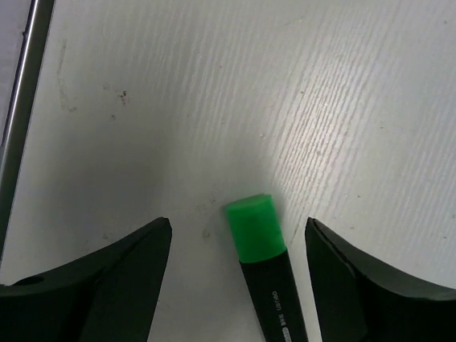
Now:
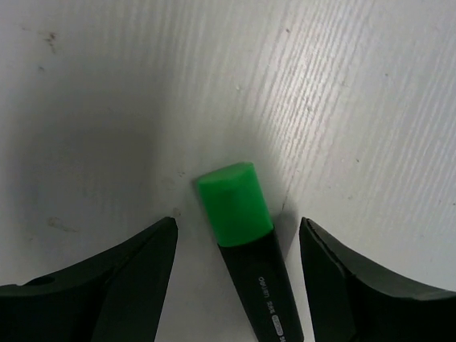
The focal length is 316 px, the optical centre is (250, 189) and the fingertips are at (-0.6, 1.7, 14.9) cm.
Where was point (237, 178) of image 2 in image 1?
[258, 206]
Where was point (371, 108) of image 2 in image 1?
[369, 153]
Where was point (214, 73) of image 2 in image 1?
[243, 123]
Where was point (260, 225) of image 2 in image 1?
[275, 245]
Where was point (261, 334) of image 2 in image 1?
out of view
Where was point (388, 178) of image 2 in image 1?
[386, 211]
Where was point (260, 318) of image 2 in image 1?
[272, 329]
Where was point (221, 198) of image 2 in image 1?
[244, 221]
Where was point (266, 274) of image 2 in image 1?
[279, 288]
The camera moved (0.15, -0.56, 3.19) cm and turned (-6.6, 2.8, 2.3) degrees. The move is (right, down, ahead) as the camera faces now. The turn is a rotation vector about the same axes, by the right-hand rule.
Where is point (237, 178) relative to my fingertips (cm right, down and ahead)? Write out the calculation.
In image 1: (258, 206)
Lens distortion: small
With the camera's turn undone = (258, 206) rotated by (6.6, -2.8, -2.3) degrees = (242, 170)
Parallax in y = 170 − 178 = -8 px, too small to triangulate
Depth ≈ 13.2 cm
Right of the camera = (x − centre x) × depth ÷ focal length = (237 − 250) × 13.2 ÷ 316 = -0.5 cm
Down from the camera = (y − centre y) × depth ÷ focal length = (178 − 189) × 13.2 ÷ 316 = -0.5 cm
Offset = (right, down, depth) − fingertips = (-0.5, -0.5, 13.2) − (-0.6, 1.7, 14.9) = (0.1, -2.2, -1.7) cm
If I closed now, would that point be between the fingertips? no
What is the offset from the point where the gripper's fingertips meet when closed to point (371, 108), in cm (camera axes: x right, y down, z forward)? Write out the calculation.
In image 1: (369, 153)
Lens distortion: small
With the camera's turn undone = (369, 153) rotated by (6.6, -2.8, -2.3) degrees = (352, 112)
Parallax in x = 352 − 371 = -19 px
Pixels from centre = 352 − 250 = 102 px
Depth = (focal length × move right − pixels from centre × move ahead) ÷ parallax = (316 × 0.15 − 102 × 3.19) ÷ (-19) = (47.4 − 325.38) ÷ (-19) = -277.98 ÷ (-19) = 14.6 cm
Right of the camera = (x − centre x) × depth ÷ focal length = (371 − 250) × 14.6 ÷ 316 = 5.6 cm
Down from the camera = (y − centre y) × depth ÷ focal length = (108 − 189) × 14.6 ÷ 316 = -3.7 cm
Offset = (right, down, depth) − fingertips = (5.6, -3.7, 14.6) − (-0.6, 1.7, 14.9) = (6.2, -5.4, -0.3) cm
If I closed now, would that point be between the fingertips? no
